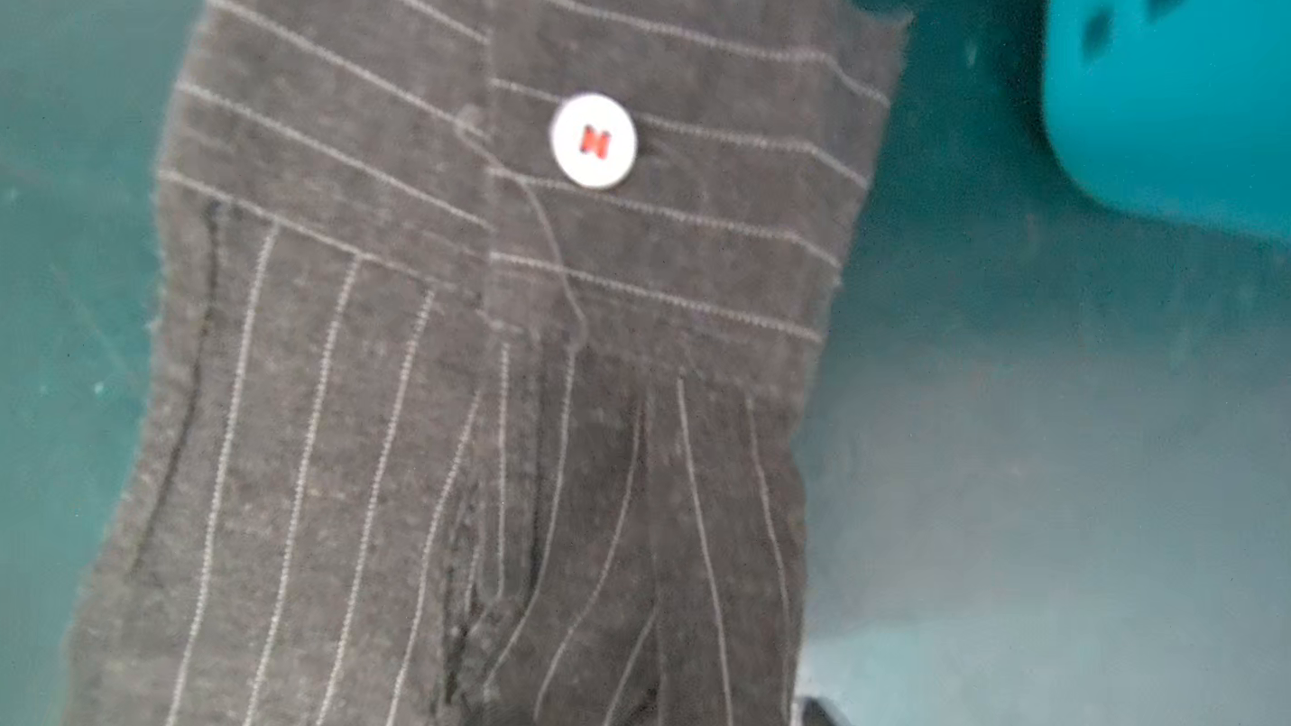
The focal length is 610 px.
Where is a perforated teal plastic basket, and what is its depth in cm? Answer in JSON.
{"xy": [1262, 52], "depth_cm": 6.3}
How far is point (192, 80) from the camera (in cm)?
9.0
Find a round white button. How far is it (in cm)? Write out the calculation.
Position in the image: (594, 142)
Edges: (554, 154), (634, 127)
Size in pixels = √((634 − 554)² + (154 − 127)²) = 84 px
Real size ≈ 1.3 cm
Distance from the camera = focal length × real size / size in pixels = 610 × 1.3 / 84 = 9.4 cm
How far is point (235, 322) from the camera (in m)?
0.095
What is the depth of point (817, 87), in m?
0.094
